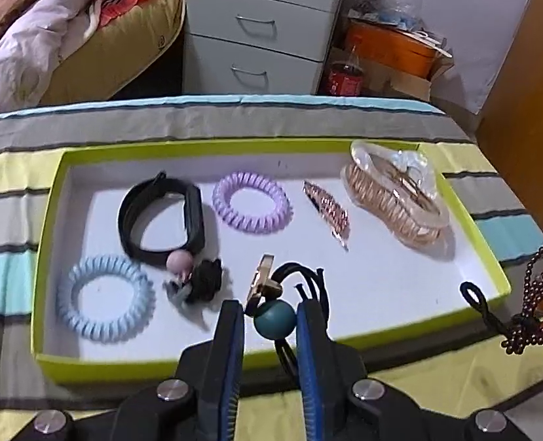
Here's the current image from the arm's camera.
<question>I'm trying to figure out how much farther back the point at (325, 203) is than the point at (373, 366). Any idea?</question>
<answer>Relative to the point at (373, 366), the point at (325, 203) is further back by 6.8 centimeters.</answer>
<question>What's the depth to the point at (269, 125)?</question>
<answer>The estimated depth of the point at (269, 125) from the camera is 35.6 centimeters.</answer>
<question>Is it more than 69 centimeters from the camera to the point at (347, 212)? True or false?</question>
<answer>false</answer>
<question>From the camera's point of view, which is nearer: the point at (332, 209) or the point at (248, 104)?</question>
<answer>From the camera's viewpoint, the closer of the point at (332, 209) and the point at (248, 104) is the point at (332, 209).</answer>
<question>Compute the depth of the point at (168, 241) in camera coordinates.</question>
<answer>The range from the camera to the point at (168, 241) is 25.0 centimeters.</answer>
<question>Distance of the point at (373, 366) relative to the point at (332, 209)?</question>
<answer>The Euclidean distance from the point at (332, 209) to the point at (373, 366) measures 11.5 centimeters.</answer>
